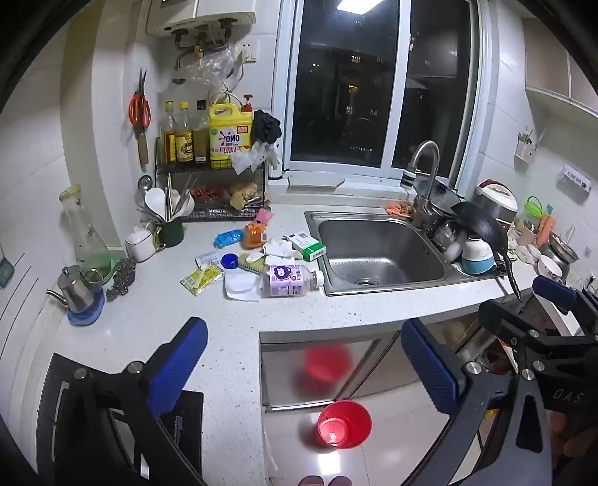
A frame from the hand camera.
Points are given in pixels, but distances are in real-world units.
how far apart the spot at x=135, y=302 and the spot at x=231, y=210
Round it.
42 centimeters

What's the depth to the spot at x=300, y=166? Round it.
87 centimeters

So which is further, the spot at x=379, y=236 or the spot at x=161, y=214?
the spot at x=379, y=236

